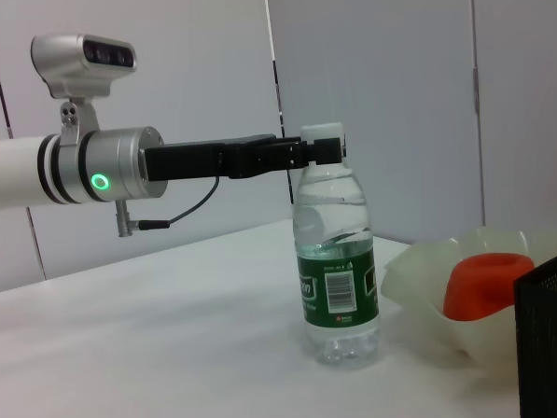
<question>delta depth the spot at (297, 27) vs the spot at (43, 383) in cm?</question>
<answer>37.0 centimeters</answer>
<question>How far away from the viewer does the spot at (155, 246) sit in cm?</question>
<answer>88.7 centimeters</answer>
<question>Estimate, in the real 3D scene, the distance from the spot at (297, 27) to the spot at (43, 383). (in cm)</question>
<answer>60.2 centimeters</answer>
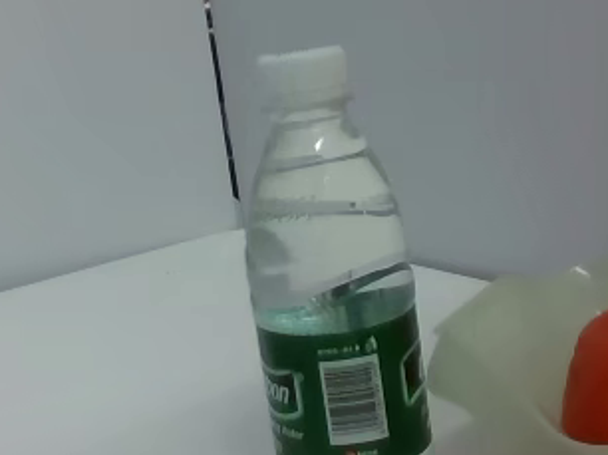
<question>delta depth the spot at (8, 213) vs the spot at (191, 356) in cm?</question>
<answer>20.7 centimeters</answer>
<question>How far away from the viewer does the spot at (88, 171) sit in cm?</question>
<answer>91.0 centimeters</answer>
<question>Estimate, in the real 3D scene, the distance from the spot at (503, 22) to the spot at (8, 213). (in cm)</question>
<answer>40.0 centimeters</answer>
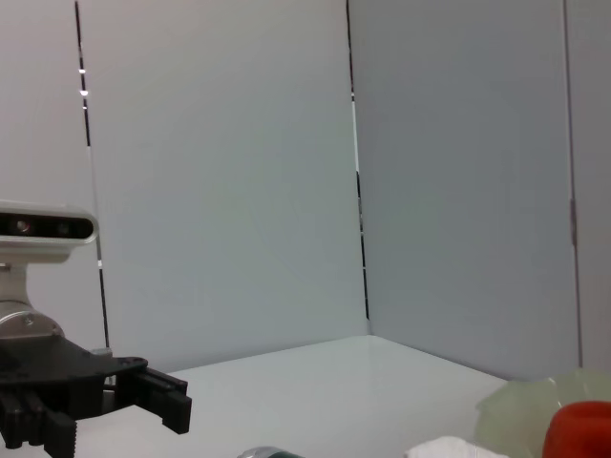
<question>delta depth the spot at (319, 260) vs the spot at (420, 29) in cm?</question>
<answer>15.1 centimeters</answer>
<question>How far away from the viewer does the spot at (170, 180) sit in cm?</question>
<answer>83.5 centimeters</answer>
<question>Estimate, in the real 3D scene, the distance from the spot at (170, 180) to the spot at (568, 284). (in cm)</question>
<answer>53.9 centimeters</answer>
